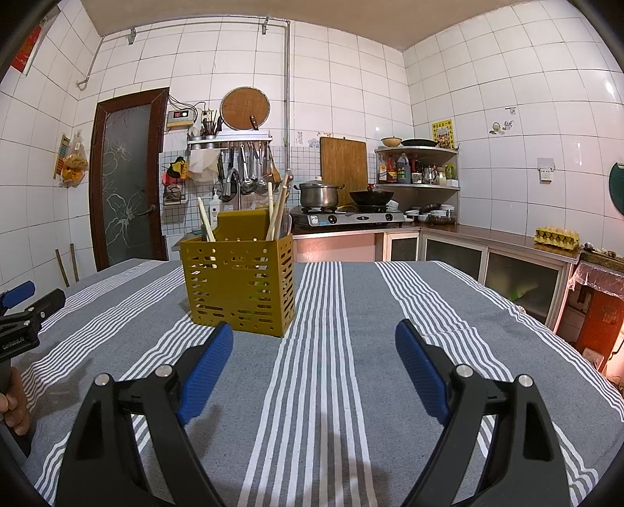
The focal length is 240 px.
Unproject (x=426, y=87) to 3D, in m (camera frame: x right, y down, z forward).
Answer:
(1.131, -1.673, 1.749)

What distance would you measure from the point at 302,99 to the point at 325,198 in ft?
3.045

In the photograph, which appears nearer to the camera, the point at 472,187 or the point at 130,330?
the point at 130,330

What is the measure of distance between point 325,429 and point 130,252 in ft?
6.024

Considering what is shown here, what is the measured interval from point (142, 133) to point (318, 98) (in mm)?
1396

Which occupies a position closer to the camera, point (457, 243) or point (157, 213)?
point (457, 243)

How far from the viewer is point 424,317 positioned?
0.324m

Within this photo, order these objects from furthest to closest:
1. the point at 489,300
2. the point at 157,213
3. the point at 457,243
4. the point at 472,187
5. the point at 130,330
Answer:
the point at 472,187
the point at 157,213
the point at 457,243
the point at 489,300
the point at 130,330

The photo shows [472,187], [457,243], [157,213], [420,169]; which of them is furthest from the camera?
[420,169]

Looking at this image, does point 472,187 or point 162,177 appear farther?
point 472,187

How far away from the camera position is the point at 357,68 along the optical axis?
171.5 cm

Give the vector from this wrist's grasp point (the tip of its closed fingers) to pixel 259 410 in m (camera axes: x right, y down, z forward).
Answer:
(-0.049, 0.101, 0.048)

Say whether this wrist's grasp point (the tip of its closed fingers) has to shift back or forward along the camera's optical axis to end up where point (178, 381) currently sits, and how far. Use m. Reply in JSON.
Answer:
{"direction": "back", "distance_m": 0.067}

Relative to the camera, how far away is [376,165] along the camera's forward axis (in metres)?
1.965

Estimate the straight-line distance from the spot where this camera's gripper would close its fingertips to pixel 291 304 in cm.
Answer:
22.3

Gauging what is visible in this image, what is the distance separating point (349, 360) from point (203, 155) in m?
1.492

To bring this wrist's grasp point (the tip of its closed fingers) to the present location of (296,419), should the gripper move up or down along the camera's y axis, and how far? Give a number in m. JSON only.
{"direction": "down", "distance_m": 0.101}

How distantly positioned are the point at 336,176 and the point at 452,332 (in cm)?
171.7

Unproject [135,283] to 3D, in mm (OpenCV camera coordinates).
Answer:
(-433, 68, 468)

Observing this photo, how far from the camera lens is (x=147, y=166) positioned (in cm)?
130.2

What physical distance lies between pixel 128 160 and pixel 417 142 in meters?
2.255

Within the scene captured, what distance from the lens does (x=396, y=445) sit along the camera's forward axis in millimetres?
132

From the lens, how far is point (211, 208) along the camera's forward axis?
4.889 feet

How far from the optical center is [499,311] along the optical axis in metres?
0.296

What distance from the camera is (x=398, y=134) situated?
2.006 metres

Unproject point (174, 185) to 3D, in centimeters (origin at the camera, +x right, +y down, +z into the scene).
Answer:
(-87.4, -45.0, 129.7)

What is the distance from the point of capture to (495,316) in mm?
284
